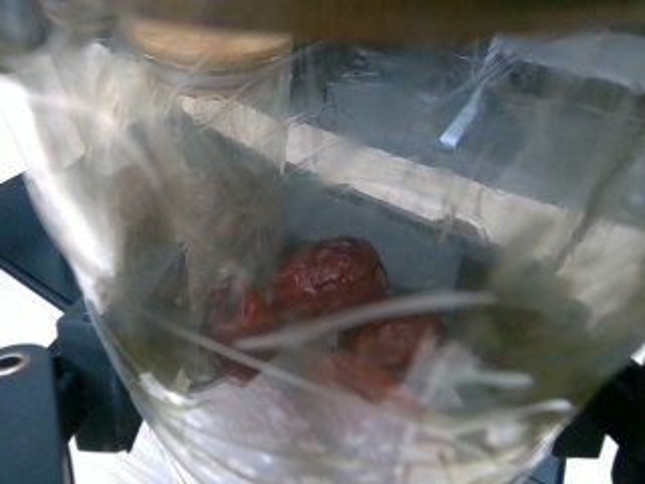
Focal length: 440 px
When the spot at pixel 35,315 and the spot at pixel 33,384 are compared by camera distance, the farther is the spot at pixel 35,315.
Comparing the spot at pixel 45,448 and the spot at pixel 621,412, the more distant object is the spot at pixel 621,412.
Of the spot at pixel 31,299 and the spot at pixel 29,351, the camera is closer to the spot at pixel 29,351.
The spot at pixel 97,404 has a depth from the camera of 6.7 cm.
